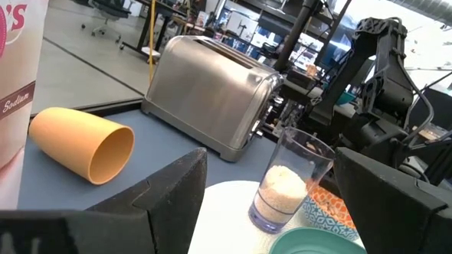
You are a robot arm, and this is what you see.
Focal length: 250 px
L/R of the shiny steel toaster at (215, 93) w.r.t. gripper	left
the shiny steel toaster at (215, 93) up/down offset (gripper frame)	2.7 inches down
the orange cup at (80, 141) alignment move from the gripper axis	8.3 inches to the left; 2.8 inches down
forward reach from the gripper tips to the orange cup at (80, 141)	6.7 inches
